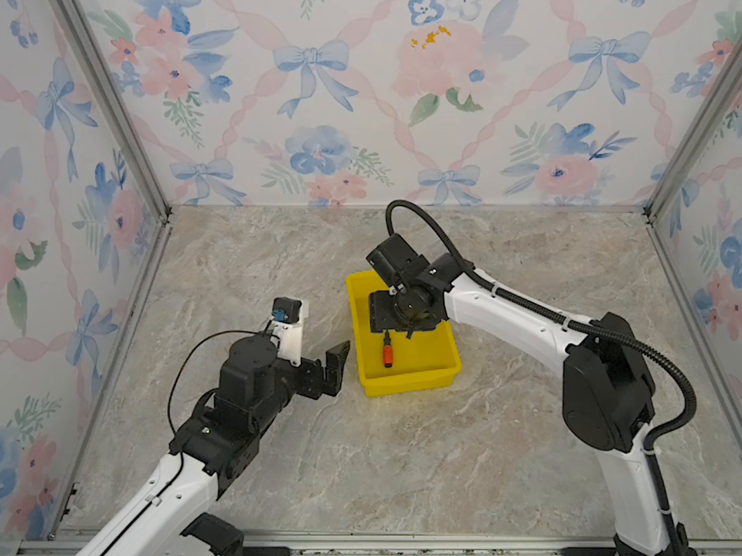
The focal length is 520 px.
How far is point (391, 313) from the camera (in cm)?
83.4
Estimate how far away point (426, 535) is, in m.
0.803
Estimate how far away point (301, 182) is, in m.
1.205
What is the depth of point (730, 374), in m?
1.005
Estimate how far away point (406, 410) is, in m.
0.919
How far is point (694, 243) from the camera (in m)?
1.113
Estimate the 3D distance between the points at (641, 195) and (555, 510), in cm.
78.0
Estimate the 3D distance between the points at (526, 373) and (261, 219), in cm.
67.9
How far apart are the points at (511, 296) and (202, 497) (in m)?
0.408
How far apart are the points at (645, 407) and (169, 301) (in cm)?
88.8
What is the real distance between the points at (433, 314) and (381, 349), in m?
0.313
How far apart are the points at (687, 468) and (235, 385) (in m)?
0.757
